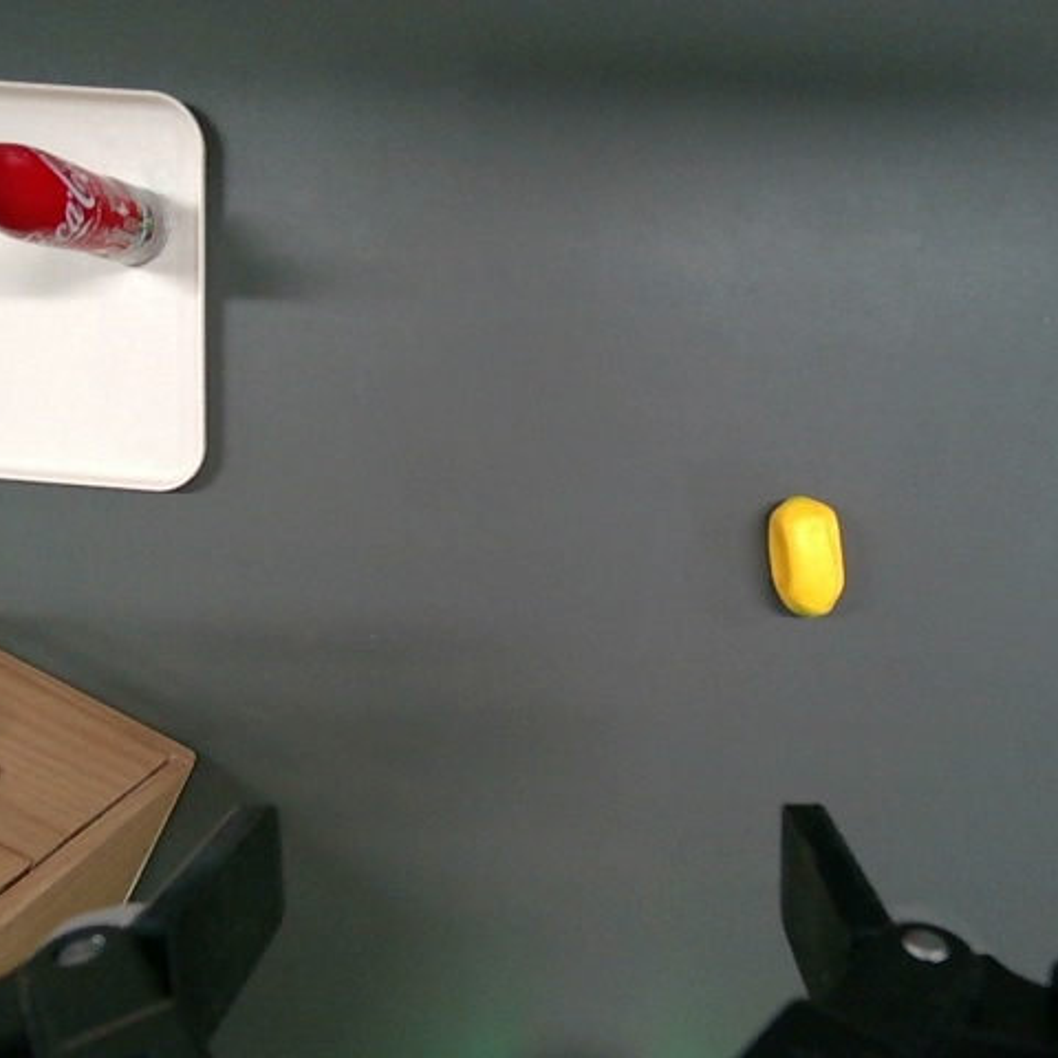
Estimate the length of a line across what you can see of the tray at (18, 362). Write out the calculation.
Real size ≈ 26.9 cm
Edges: (31, 84), (31, 479)
Apparent size = 479 − 84 = 395 px
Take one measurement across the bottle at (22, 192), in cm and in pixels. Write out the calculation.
Real size ≈ 5.0 cm
Edges: (6, 234), (39, 150)
Apparent size = √((39 − 6)² + (234 − 150)²) = 90 px
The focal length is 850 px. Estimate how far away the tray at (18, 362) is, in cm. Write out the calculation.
Distance = focal length × real size ÷ apparent size = 850 × 26.9 ÷ 395 = 57.9 cm
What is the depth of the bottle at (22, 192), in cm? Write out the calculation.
Distance = focal length × real size ÷ apparent size = 850 × 5.0 ÷ 90 = 47.2 cm
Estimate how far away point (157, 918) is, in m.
0.108
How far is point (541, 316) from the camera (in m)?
0.584
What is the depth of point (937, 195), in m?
0.563
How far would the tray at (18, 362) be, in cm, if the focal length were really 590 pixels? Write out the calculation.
Distance = focal length × real size ÷ apparent size = 590 × 26.9 ÷ 395 = 40.2 cm
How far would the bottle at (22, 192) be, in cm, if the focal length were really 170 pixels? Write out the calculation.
Distance = focal length × real size ÷ apparent size = 170 × 5.0 ÷ 90 = 9.4 cm
